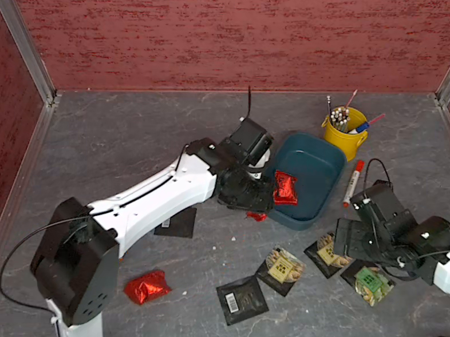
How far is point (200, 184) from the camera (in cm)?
59.4
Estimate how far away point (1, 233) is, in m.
0.998
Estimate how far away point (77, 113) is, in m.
1.191
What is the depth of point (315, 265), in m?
0.905
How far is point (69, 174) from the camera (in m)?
1.055
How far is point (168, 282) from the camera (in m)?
0.882
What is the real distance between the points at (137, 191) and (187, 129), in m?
0.627
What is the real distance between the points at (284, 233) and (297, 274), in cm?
9.8
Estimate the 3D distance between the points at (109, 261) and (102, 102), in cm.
82.5
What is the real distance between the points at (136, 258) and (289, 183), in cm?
39.0
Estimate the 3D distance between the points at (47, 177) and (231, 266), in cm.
52.2
